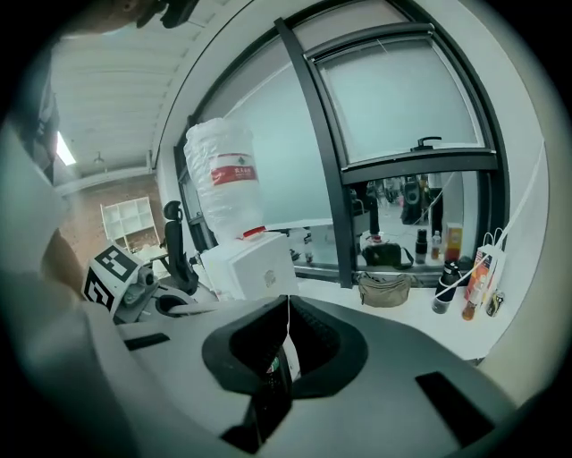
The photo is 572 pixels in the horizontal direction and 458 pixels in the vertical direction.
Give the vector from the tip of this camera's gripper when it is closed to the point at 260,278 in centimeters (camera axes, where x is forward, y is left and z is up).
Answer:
(34.4, 9.1, -12.1)

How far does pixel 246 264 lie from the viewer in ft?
1.341

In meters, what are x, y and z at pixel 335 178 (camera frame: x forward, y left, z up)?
(0.652, -0.244, 0.262)

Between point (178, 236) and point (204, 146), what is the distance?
1081 mm

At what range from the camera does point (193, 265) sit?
195.4cm

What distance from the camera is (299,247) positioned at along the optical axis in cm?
115.8

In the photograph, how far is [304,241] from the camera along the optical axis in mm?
1102

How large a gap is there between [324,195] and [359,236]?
1.186 ft

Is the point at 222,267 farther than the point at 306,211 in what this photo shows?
No

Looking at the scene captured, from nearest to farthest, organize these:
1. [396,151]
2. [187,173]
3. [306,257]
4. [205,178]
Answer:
1. [205,178]
2. [396,151]
3. [306,257]
4. [187,173]

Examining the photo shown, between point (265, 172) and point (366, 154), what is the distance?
2.343 feet

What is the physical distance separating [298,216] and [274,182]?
0.317 m

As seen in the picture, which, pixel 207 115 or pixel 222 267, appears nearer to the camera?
pixel 222 267

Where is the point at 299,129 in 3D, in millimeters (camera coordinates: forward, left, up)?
(753, -74, 645)

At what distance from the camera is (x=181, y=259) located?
1.075 metres

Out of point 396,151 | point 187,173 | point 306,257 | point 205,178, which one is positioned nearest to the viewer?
point 205,178

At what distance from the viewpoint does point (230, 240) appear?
0.498 m

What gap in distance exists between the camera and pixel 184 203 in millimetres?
2123

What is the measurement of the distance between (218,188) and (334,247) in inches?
32.77

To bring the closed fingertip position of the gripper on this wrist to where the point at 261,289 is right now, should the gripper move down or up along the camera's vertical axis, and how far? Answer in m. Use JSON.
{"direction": "down", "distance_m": 0.161}

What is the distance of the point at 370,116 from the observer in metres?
0.526

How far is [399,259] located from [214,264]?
3.567ft

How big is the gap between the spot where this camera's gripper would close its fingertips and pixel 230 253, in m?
0.373

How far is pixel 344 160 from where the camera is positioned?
63.6 cm

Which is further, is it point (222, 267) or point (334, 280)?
point (334, 280)

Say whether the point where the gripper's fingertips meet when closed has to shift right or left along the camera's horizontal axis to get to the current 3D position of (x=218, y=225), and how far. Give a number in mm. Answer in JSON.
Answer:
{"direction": "left", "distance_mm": 243}

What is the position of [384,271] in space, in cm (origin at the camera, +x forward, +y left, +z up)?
(77.3, -64.9, -28.6)
